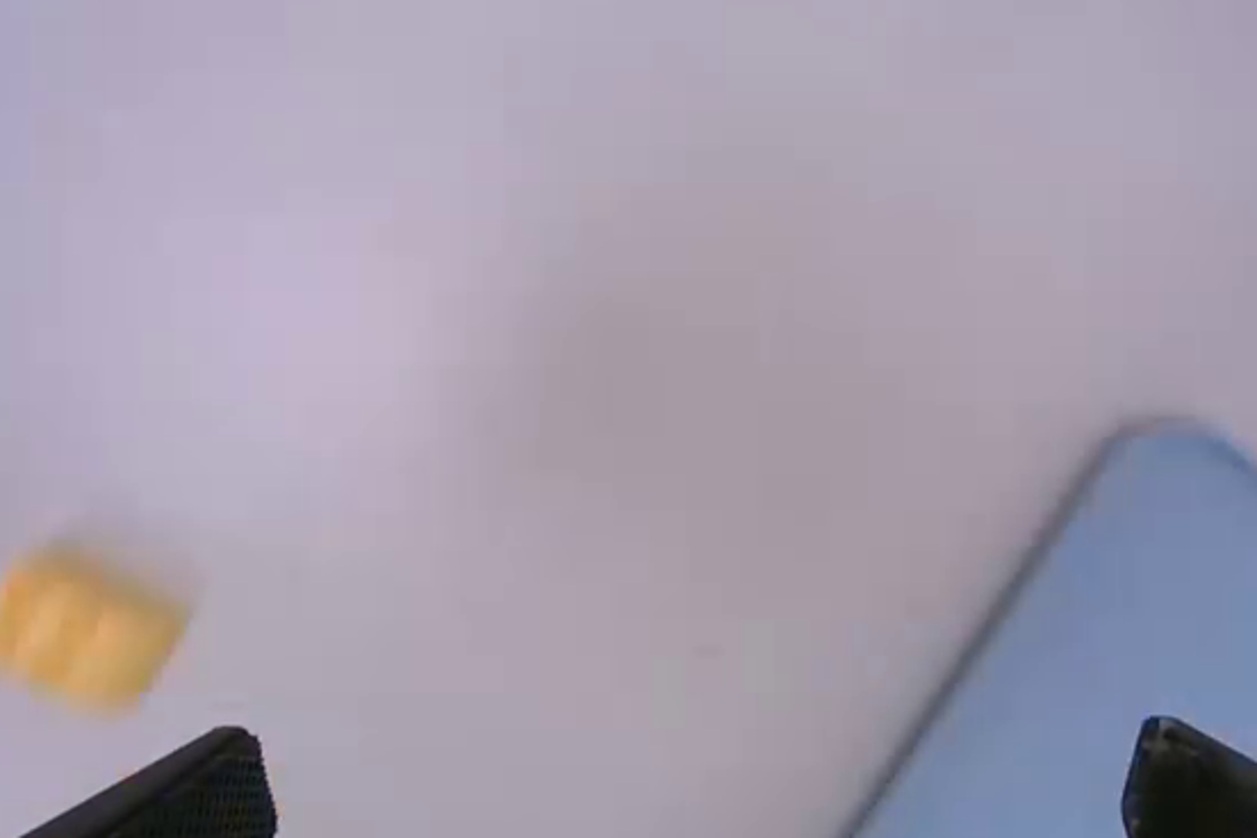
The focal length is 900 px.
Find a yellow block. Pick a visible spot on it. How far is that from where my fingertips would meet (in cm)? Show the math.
Where the fingertips would meet: at (694, 775), depth: about 9.5 cm
Yellow block: at (80, 625), depth: about 26.7 cm
Ahead = object depth - fingertip depth = 26.7 - 9.5 = 17.2 cm
Right of the fingertips: about -18.4 cm
Down from the fingertips: about 1.9 cm
Total distance = sqrt(ahead^2 + right^2 + down^2) = sqrt(17.2^2 + (-18.4)^2 + 1.9^2) = 25.3 cm
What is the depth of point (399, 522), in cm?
29.3
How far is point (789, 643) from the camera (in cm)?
32.4
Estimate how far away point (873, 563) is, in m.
0.324
